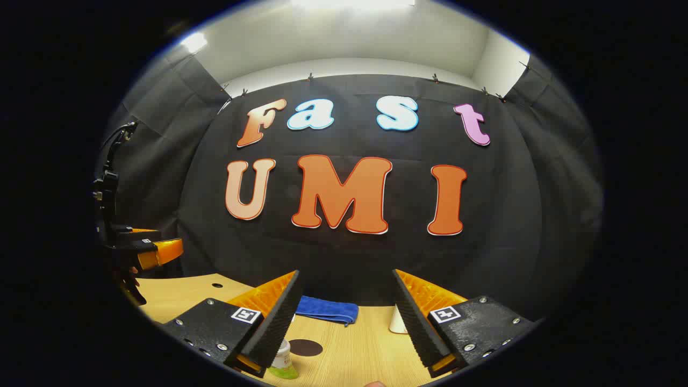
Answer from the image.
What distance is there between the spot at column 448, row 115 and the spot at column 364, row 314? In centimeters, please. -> Approximately 98.5 centimeters.
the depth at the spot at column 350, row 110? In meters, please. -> I'd estimate 0.672 meters.
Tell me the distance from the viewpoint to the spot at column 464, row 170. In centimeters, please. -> That's 53.2 centimeters.
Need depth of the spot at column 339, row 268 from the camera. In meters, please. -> It's 0.538 meters away.
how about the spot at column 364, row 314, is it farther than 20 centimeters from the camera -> Yes
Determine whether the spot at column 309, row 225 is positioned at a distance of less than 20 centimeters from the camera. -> No
